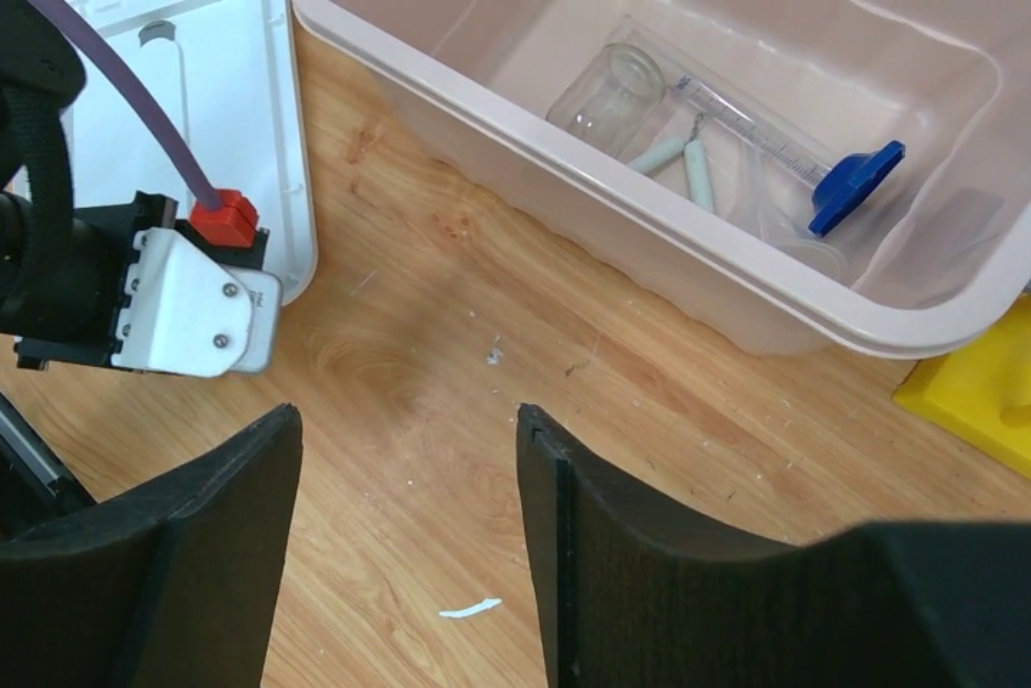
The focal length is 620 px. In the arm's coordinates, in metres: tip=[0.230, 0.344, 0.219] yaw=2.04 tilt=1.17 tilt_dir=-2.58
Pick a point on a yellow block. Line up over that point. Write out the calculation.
Yellow block: pixel (975, 390)
Where the gripper would land: (497, 479)
Gap right in the image ≈ 0.227 m
Gap up in the image ≈ 0.037 m
Image right, in the arm's axes = (cos(yaw), sin(yaw)) = (cos(2.04), sin(2.04)) = (-0.452, 0.892)
Image up, in the arm's axes = (-sin(yaw), cos(yaw)) = (-0.892, -0.452)
Move = gap right × image right + gap up × image up = 0.227 × (-0.452, 0.892) + 0.037 × (-0.892, -0.452) = (-0.136, 0.186) m
Target = tip + move = (0.230, 0.344) + (-0.136, 0.186) = (0.094, 0.530) m
Distance to move = √((-0.136)² + 0.186²) = 0.230 m
Already lined up (within 0.02 m)? 0.230 ≥ 0.02, so no
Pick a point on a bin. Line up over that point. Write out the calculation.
Bin: pixel (917, 72)
Where the gripper would land: (497, 479)
Gap right in the image ≈ 0.230 m
Gap up in the image ≈ 0.203 m
Image right, in the arm's axes = (cos(yaw), sin(yaw)) = (cos(2.04), sin(2.04)) = (-0.452, 0.892)
Image up, in the arm's axes = (-sin(yaw), cos(yaw)) = (-0.892, -0.452)
Move = gap right × image right + gap up × image up = 0.230 × (-0.452, 0.892) + 0.203 × (-0.892, -0.452) = (-0.285, 0.113) m
Target = tip + move = (0.230, 0.344) + (-0.285, 0.113) = (-0.055, 0.457) m
Distance to move = √((-0.285)² + 0.113²) = 0.307 m
Already lined up (within 0.02 m)? 0.307 ≥ 0.02, so no
